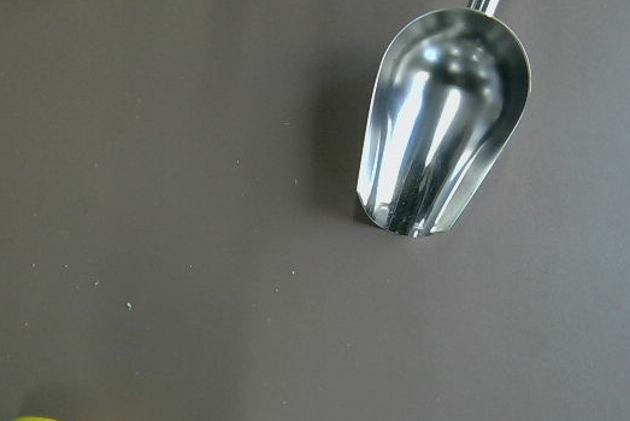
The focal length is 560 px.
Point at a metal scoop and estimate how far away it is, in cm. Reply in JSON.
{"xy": [452, 88], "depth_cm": 38.0}
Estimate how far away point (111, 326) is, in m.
0.38
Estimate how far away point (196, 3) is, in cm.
40.3
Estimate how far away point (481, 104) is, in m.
0.38
